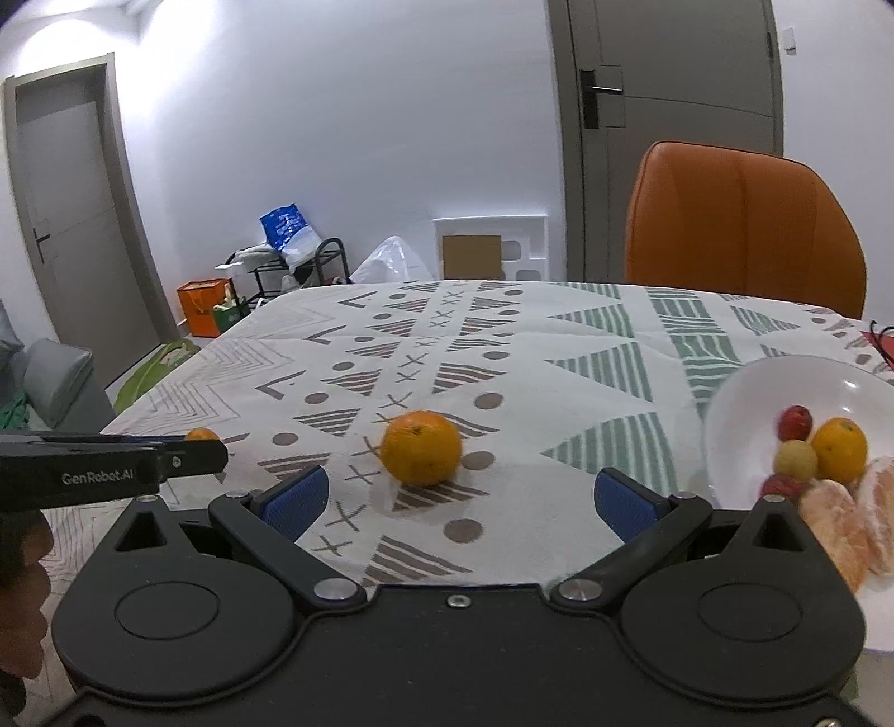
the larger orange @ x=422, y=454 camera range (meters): 0.20
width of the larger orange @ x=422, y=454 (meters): 0.04
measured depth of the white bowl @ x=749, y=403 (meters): 0.20
